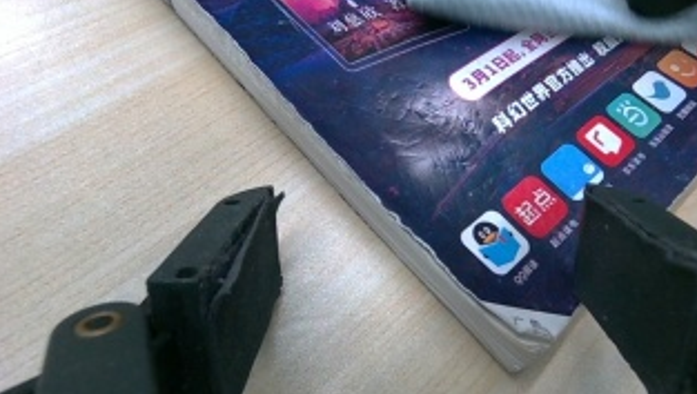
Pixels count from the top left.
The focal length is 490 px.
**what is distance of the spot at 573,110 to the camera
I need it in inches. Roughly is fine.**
5in

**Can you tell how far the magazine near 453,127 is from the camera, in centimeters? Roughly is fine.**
12cm

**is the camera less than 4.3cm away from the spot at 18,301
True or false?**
False

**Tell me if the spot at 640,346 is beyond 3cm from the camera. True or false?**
True

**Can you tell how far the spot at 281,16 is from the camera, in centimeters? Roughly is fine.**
13cm

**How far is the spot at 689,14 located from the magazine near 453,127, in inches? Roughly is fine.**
3in

